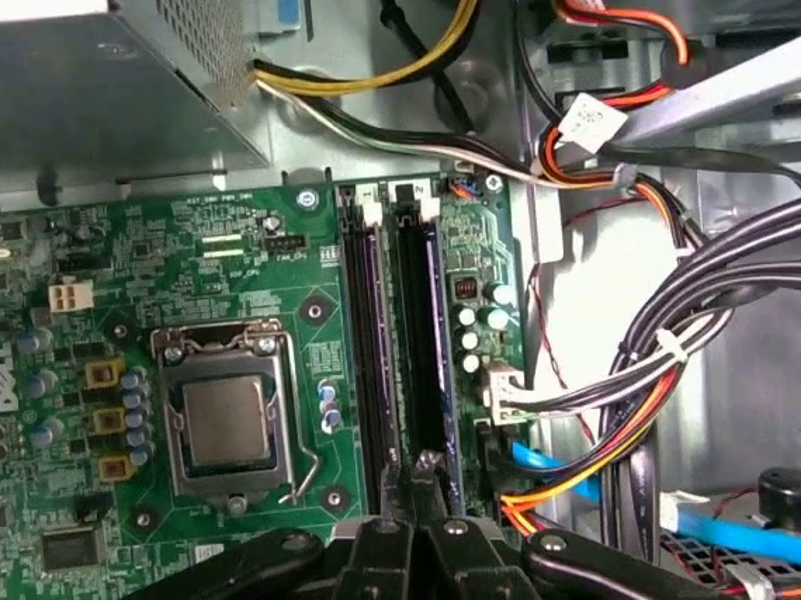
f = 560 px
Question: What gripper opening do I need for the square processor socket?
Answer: 3.0 centimetres

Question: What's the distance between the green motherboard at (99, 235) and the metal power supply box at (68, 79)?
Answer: 12.7 centimetres

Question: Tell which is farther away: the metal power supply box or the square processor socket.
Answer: the square processor socket

